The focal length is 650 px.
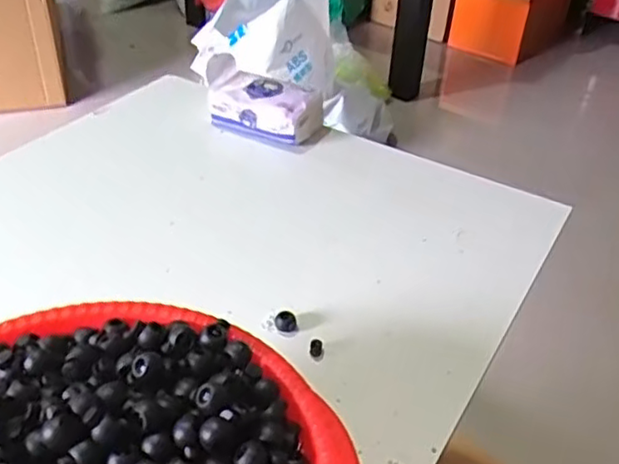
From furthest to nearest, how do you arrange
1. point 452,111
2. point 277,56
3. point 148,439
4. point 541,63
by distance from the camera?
point 452,111 > point 541,63 > point 277,56 > point 148,439

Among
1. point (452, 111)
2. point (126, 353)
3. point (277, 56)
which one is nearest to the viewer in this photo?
point (126, 353)

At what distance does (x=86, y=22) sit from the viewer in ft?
8.114

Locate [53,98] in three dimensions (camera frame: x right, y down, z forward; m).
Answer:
(-0.691, -0.361, 1.768)

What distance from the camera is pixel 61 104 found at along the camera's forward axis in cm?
178.1

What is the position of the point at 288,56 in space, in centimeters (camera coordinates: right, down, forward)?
(-4.7, -38.8, 144.4)

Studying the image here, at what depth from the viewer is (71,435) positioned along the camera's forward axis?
29.0 cm

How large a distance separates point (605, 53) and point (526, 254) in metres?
1.757

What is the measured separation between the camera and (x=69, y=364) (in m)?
0.332

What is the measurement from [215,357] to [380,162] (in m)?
0.383

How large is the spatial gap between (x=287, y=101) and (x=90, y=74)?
2.280 m

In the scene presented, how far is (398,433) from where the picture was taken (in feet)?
1.381

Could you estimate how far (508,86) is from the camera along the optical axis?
2.063m

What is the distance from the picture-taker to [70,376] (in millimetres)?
331

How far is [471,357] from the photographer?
1.596ft

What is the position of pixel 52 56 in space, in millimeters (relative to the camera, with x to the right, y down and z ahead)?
(-662, -451, 1687)

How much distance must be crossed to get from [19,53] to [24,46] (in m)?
0.024

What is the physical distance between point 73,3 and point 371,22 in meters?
1.111

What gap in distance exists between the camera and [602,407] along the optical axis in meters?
1.401

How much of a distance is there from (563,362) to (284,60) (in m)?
0.900

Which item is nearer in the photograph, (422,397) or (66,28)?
(422,397)

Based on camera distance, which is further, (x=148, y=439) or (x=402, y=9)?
(x=402, y=9)

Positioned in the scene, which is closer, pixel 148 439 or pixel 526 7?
pixel 148 439
